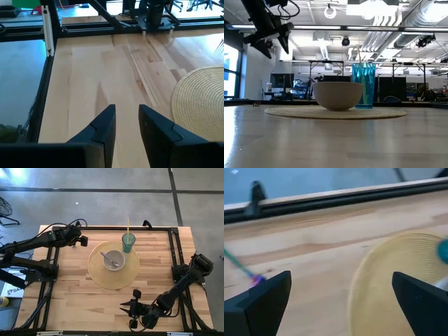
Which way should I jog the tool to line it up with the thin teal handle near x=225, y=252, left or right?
left
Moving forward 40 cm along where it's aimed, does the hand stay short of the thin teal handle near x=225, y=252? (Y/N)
N
